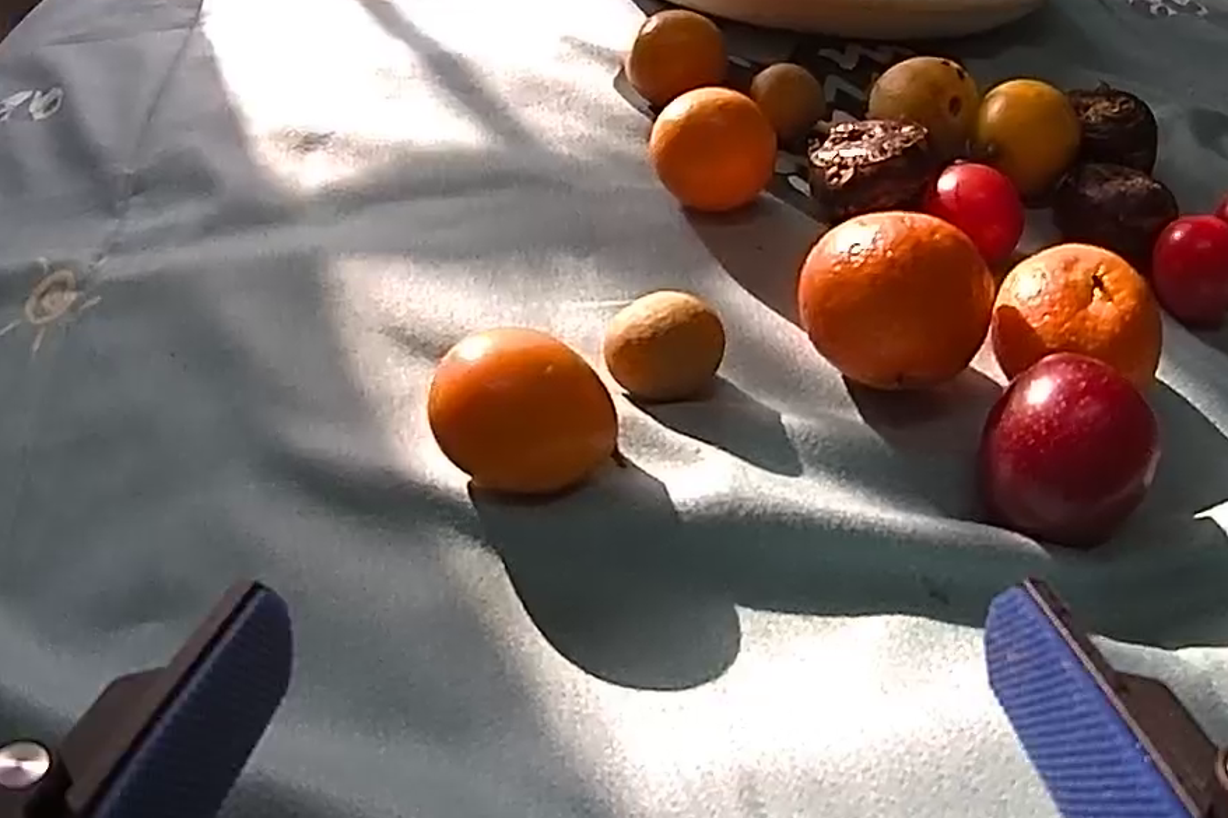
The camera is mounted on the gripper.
If a scanner moves across this frame right to left, which of the pale oval fruit at <670, 340> or the apple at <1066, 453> gets scanned earlier? Return JSON. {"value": "the apple"}
Which way should the apple slide to reach the nearer side edge of the photo, right or left? Return JSON. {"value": "right"}
